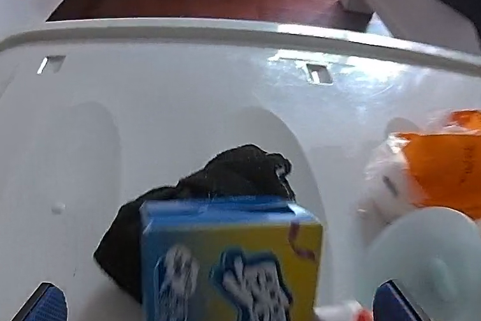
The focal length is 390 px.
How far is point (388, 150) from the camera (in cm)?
23.2
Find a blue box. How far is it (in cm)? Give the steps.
Pixel: (229, 309)
Endpoints: (145, 320), (313, 314)
Size in pixels = √((313 - 145)² + (320 - 314)²) = 168 px
Real size ≈ 5.4 cm
Distance from the camera = focal length · real size / size in pixels = 390 · 5.4 / 168 = 12.5 cm
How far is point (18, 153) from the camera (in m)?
0.234
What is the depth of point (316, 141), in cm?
26.4
